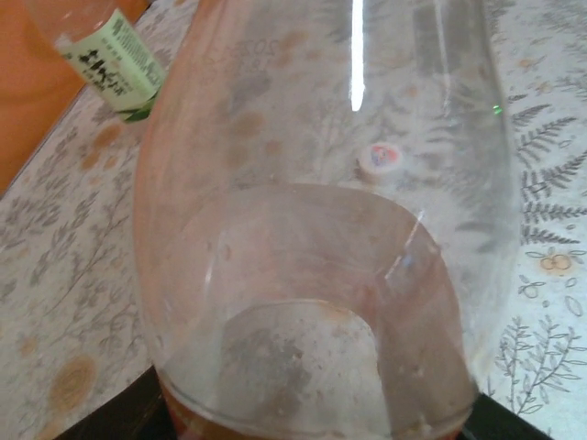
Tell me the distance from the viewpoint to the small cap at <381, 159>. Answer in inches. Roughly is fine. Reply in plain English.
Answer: The small cap at <381, 159> is at a depth of 11 in.
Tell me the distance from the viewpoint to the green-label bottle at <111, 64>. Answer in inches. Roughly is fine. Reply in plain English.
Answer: The green-label bottle at <111, 64> is at a depth of 12 in.
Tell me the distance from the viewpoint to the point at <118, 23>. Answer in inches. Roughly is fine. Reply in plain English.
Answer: The point at <118, 23> is at a depth of 12 in.
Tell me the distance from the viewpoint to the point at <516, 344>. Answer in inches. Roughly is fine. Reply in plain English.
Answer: The point at <516, 344> is at a depth of 7 in.
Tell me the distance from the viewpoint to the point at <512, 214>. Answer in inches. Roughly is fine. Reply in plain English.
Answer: The point at <512, 214> is at a depth of 9 in.
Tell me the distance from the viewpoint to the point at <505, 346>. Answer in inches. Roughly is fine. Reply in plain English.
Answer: The point at <505, 346> is at a depth of 7 in.
